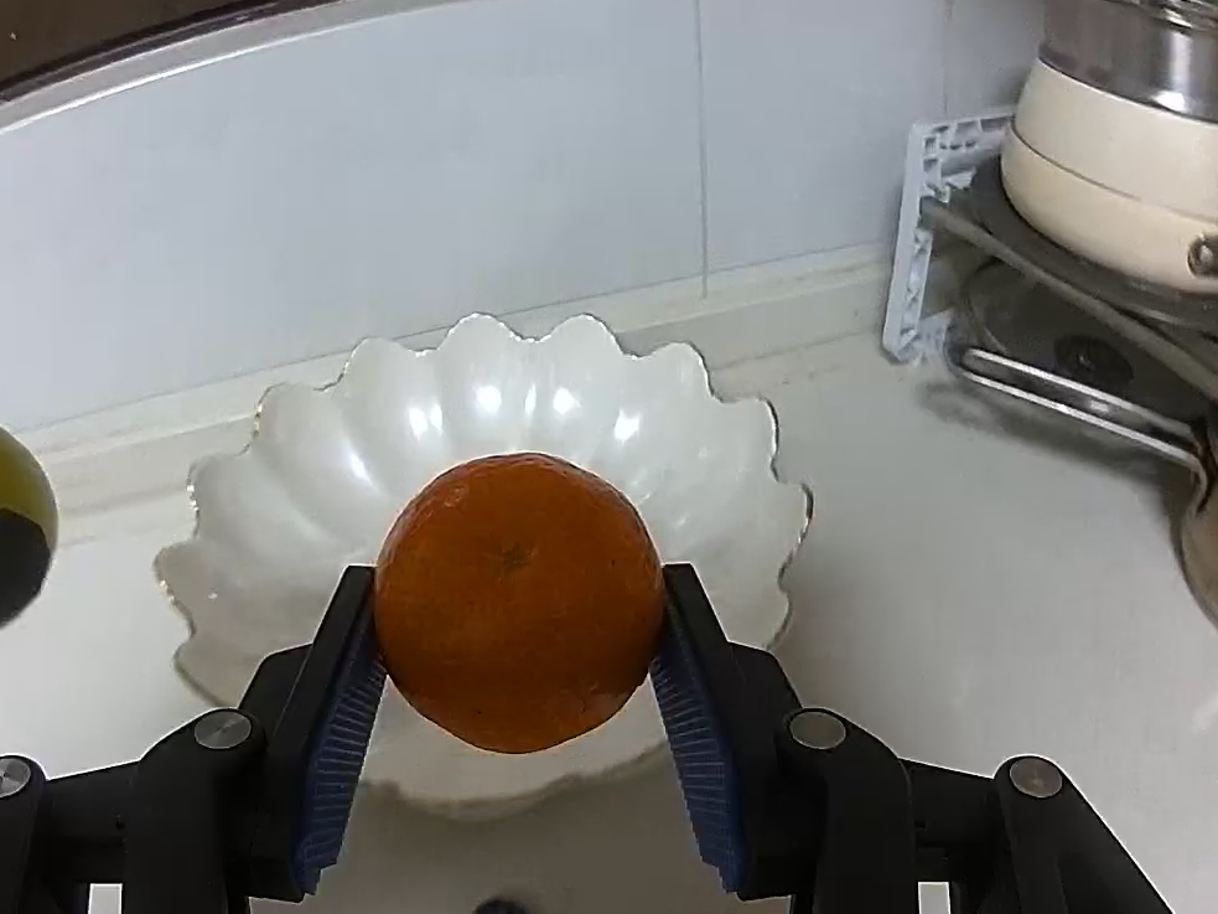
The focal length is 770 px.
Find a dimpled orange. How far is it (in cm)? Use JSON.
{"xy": [517, 576], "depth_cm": 9.8}
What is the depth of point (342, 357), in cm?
44.7
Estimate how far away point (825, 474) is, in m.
0.40
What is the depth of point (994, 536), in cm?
34.2
